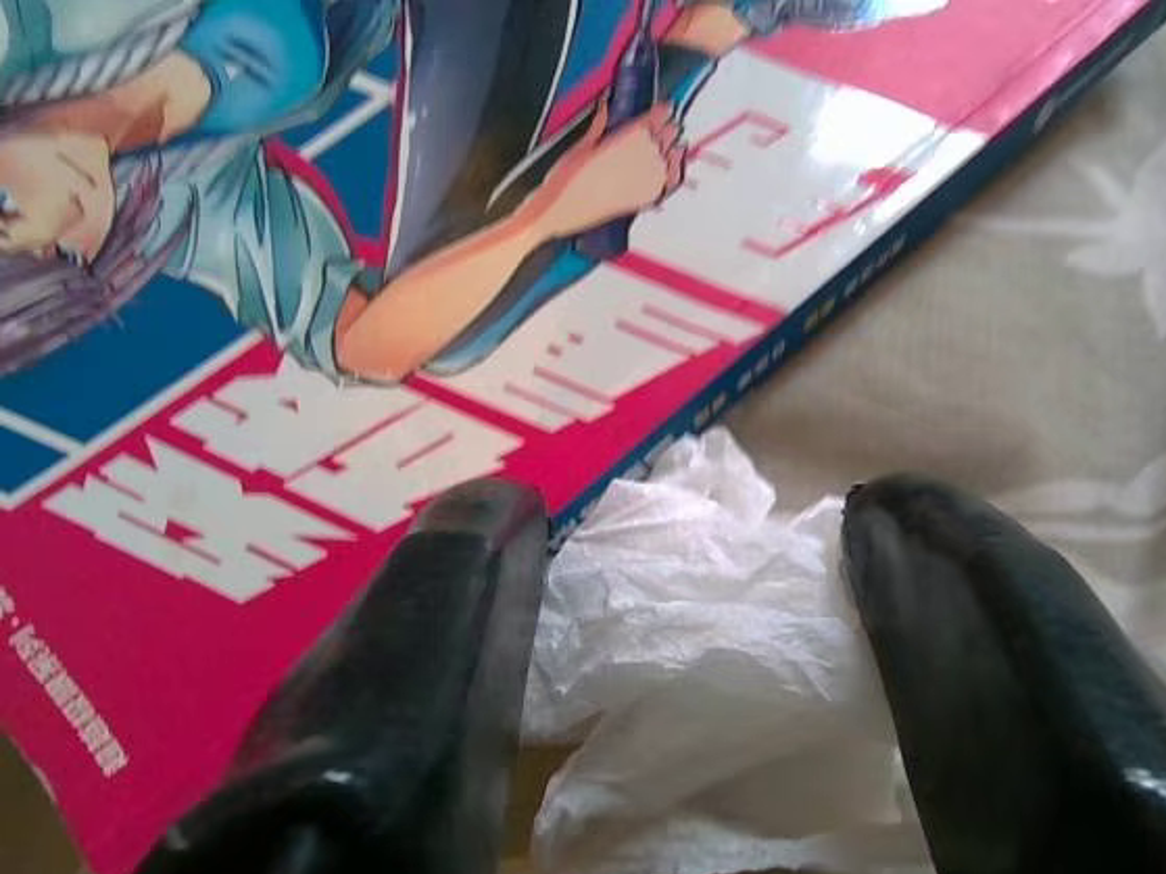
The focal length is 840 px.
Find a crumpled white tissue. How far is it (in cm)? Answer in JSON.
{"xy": [689, 691], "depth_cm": 10.1}
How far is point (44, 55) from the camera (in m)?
0.13
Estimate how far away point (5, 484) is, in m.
0.11
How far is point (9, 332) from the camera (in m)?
0.12
